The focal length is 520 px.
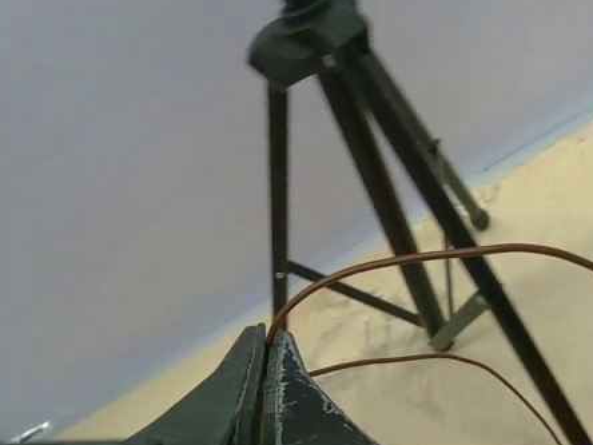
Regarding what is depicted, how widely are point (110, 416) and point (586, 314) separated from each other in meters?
0.47

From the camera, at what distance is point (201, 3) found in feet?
1.44

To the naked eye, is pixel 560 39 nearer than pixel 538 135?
Yes

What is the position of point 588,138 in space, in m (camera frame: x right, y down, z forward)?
(0.306, -0.088, 0.548)

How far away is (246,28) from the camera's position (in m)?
0.46

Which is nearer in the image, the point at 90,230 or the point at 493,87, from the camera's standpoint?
the point at 90,230

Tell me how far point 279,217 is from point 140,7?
227mm

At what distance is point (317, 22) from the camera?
245mm

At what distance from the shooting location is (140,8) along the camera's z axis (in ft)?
1.41

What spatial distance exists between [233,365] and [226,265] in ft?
1.49

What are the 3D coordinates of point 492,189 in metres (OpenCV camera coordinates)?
(0.207, -0.035, 0.553)

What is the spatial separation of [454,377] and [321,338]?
0.14 metres

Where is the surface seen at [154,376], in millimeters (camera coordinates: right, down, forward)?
(-157, 169, 562)

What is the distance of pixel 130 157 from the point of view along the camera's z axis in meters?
0.48

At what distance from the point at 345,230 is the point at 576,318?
9.83 inches

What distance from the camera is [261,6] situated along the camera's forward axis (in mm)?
454

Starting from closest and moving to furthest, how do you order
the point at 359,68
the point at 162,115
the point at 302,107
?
1. the point at 359,68
2. the point at 162,115
3. the point at 302,107

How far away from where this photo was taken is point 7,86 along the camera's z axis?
1.397ft

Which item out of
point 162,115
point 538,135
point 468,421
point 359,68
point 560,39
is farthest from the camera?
point 538,135

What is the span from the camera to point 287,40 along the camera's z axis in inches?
9.74

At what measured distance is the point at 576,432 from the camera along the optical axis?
11.73 inches

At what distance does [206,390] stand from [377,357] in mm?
383

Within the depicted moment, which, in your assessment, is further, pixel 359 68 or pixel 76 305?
pixel 76 305
